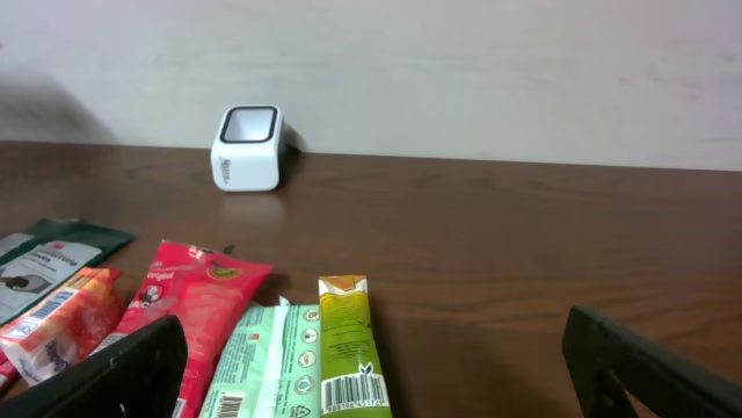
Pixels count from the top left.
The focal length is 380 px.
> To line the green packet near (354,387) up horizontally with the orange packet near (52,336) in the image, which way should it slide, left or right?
left
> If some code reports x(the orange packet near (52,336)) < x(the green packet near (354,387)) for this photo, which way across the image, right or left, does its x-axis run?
right
